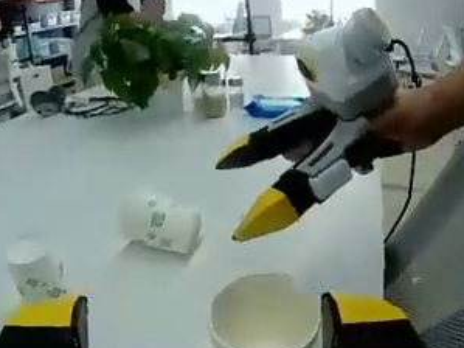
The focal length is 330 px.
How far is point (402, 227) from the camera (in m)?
0.345
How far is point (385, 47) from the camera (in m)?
0.214
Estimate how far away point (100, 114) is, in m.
1.023
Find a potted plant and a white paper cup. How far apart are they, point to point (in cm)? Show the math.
Potted plant: pixel (140, 55), depth ≈ 77.1 cm
White paper cup: pixel (154, 221), depth ≈ 37.5 cm
Offset across the image ≈ 32.0 cm
Depth offset = 77.1 − 37.5 = 39.6 cm
Distance = √(offset across the image² + depth offset²) = √(32.0² + 39.6²) = 50.9 cm
